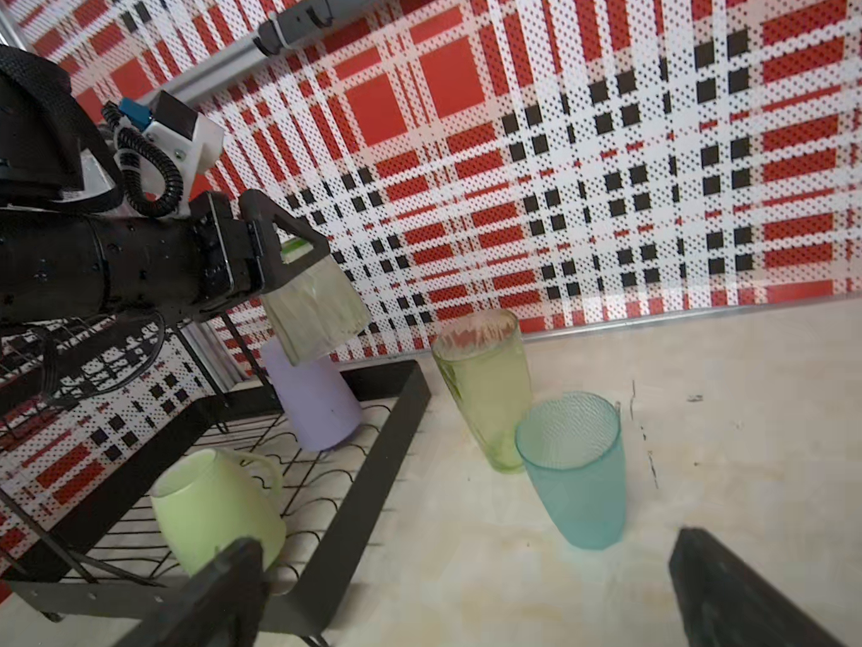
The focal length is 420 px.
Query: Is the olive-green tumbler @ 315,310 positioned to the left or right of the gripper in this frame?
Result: left
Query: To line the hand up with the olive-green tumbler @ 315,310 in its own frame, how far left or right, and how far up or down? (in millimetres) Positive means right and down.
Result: -135, 65
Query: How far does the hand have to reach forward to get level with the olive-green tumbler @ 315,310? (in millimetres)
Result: 277
